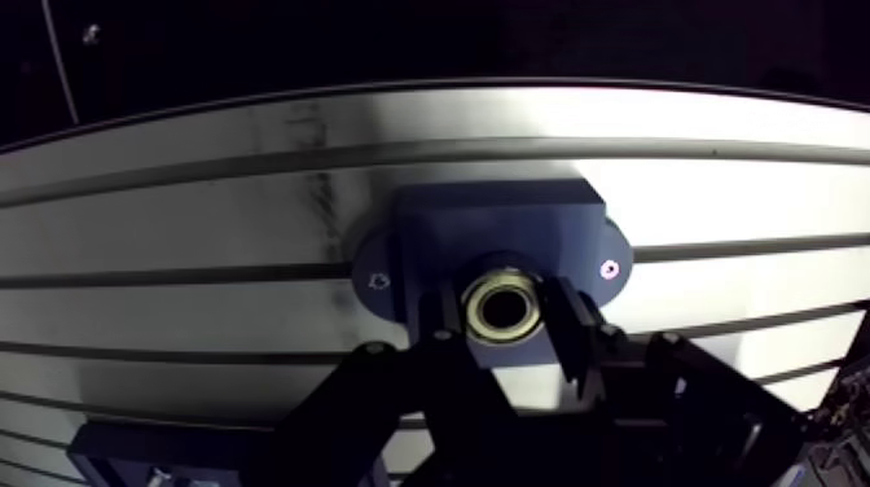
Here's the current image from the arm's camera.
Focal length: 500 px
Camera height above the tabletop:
18.1 centimeters
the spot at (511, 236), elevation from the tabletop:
2.6 centimeters
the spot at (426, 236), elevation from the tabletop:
2.7 centimeters
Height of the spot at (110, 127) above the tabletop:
0.0 centimeters
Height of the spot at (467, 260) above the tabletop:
2.7 centimeters
